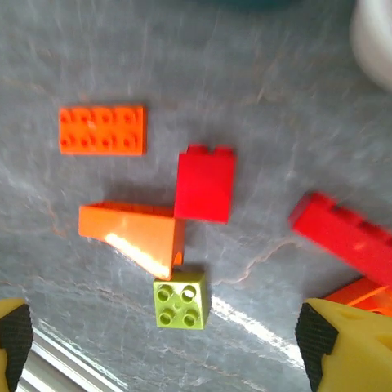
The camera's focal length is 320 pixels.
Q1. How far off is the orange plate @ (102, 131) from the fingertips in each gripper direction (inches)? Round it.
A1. 2 inches left / 1 inch up / 6 inches forward

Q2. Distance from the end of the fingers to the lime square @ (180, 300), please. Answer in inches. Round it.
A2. 5 inches

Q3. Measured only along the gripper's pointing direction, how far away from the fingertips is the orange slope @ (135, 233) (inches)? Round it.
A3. 4 inches

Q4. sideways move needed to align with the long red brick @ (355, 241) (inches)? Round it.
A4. 4 inches right

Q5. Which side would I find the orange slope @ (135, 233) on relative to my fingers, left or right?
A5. left

